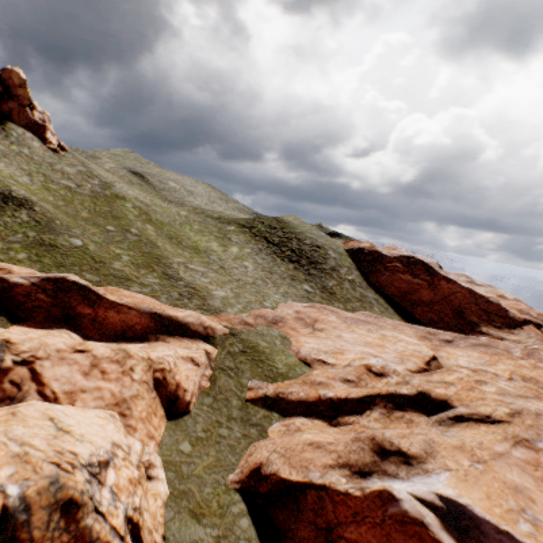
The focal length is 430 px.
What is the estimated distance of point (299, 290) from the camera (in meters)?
51.2

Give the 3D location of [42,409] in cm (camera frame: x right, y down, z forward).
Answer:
(-883, 535, 1563)

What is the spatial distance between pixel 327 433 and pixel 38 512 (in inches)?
698

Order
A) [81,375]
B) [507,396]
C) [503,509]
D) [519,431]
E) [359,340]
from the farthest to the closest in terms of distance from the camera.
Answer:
1. [359,340]
2. [507,396]
3. [519,431]
4. [81,375]
5. [503,509]

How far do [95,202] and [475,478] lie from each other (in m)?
43.7

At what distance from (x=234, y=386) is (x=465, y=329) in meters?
41.7

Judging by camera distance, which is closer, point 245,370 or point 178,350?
point 178,350

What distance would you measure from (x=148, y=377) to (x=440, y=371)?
21.6 metres

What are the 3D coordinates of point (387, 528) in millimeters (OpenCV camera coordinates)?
(4439, 10082, 17688)

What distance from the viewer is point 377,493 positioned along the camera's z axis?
18319mm

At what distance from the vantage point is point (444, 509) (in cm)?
1855

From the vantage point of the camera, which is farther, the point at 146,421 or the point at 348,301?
the point at 348,301

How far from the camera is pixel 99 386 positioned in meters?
21.5

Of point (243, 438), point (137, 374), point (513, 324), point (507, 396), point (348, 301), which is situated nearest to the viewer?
point (137, 374)

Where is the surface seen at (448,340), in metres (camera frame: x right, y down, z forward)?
(18.22, 7.29, 48.40)

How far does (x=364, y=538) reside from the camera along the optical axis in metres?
18.2

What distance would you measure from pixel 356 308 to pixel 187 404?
1253 inches

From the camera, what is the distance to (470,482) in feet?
65.9

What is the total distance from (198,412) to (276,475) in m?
6.59

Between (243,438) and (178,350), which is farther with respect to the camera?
(178,350)

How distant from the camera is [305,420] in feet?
90.8

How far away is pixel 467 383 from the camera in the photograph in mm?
31673

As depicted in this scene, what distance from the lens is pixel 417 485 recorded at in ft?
62.7
